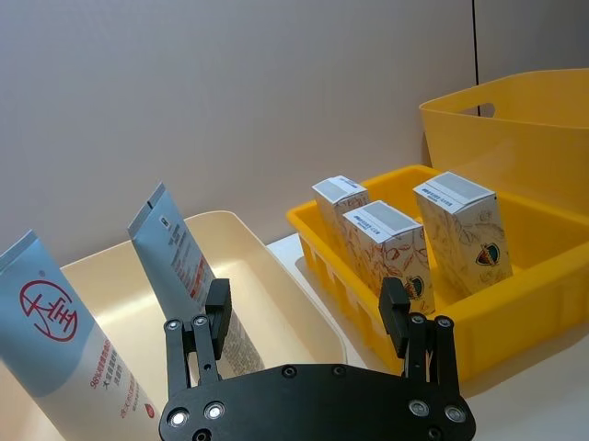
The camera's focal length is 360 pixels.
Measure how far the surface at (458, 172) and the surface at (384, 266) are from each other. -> 11.7 in.
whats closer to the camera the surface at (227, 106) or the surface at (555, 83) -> The surface at (227, 106).
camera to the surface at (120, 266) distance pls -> 17.3 in.
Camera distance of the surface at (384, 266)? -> 10.0 in.
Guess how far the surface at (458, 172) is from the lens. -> 19.1 in.
